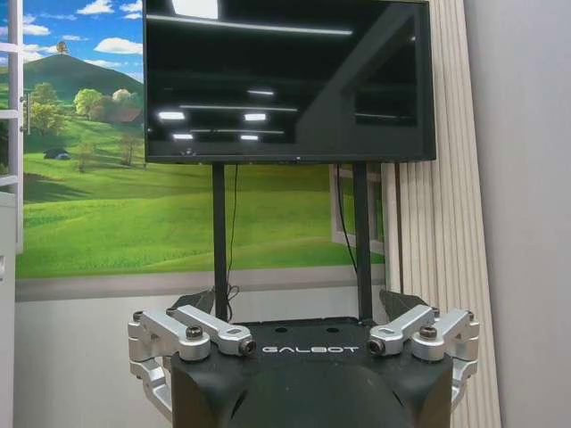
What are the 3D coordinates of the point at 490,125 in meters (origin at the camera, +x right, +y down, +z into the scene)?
(0.777, -0.337, 1.277)

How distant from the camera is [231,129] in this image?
112.0cm

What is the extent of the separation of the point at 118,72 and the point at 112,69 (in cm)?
2.5

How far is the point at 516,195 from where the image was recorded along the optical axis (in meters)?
1.17

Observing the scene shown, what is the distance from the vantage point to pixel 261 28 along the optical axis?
1136mm

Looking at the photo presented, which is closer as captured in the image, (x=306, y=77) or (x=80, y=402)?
(x=306, y=77)

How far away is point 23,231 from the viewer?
130.3 cm

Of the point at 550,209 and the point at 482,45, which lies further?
the point at 482,45

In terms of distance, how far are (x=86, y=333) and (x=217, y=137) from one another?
0.89 m

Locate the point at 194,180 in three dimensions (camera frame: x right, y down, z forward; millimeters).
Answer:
(-335, -139, 1359)

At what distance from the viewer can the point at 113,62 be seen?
4.441 feet

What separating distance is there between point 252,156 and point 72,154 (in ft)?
2.40

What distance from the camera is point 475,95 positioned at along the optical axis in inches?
53.07

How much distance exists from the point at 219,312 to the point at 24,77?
1.17 meters

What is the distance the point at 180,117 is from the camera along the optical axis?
1.10 m

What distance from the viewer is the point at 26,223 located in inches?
51.34

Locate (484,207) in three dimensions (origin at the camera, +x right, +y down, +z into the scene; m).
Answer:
(0.777, -0.034, 1.317)

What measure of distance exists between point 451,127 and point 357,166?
384 mm

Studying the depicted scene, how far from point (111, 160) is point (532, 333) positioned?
5.268 feet

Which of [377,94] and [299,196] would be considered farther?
[299,196]

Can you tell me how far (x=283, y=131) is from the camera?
1.14 meters
